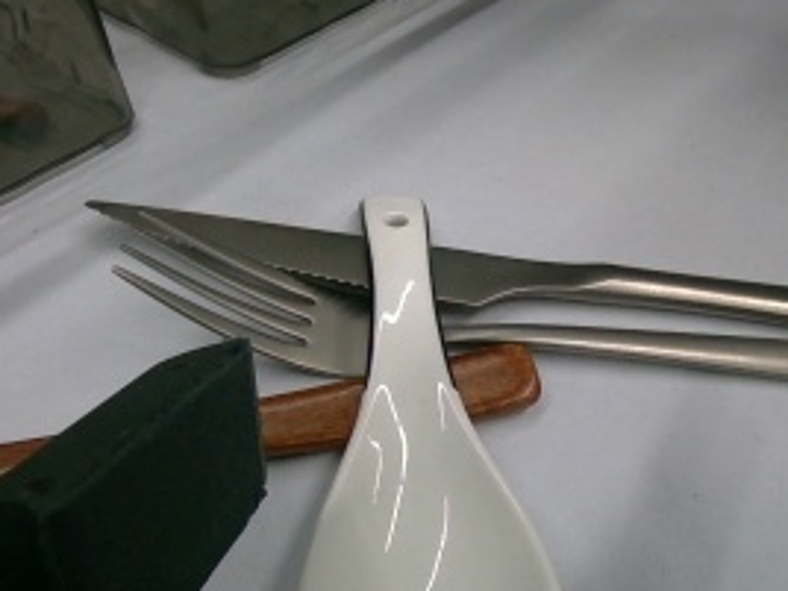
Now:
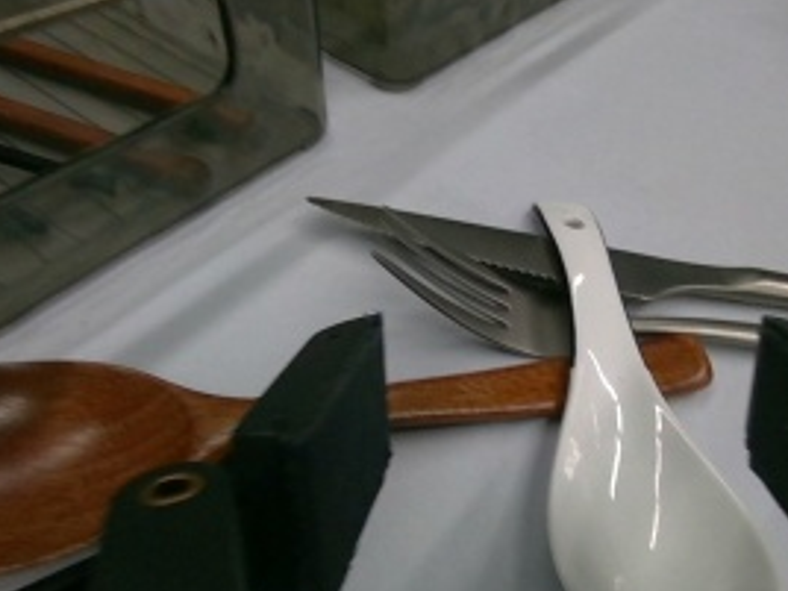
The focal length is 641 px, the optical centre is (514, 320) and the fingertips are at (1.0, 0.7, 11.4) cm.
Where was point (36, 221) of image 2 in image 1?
out of view
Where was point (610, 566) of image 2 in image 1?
out of view
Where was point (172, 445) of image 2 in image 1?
out of view
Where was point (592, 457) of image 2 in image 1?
[368, 501]
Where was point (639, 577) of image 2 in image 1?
out of view
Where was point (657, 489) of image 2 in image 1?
[443, 533]
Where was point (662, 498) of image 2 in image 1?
[447, 543]
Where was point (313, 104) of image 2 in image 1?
[112, 93]
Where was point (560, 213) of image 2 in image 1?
[383, 209]
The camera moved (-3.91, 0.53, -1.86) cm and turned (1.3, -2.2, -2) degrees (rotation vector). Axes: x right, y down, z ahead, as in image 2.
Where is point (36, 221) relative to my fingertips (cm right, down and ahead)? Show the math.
Match in image 1: out of view, so can't triangulate
Depth by eye ≈ 13.8 cm
Right of the camera = (x - centre x) × depth / focal length = (36 - 514) × 13.8 / 641 = -10.3 cm
Down from the camera = (y - centre y) × depth / focal length = (221 - 320) × 13.8 / 641 = -2.1 cm
Offset = (right, down, depth) - fingertips = (-10.3, -2.1, 13.8) - (1.0, 0.7, 11.4) = (-11.3, -2.8, 2.4) cm
Between the fingers? no
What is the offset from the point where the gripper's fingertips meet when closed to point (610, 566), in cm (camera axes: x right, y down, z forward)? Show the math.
Match in image 1: out of view, so can't triangulate
Depth by eye ≈ 12.1 cm
Right of the camera = (x - centre x) × depth / focal length = (610 - 514) × 12.1 / 641 = 1.8 cm
Down from the camera = (y - centre y) × depth / focal length = (566 - 320) × 12.1 / 641 = 4.6 cm
Offset = (right, down, depth) - fingertips = (1.8, 4.6, 12.1) - (1.0, 0.7, 11.4) = (0.8, 3.9, 0.7) cm
Between the fingers? no
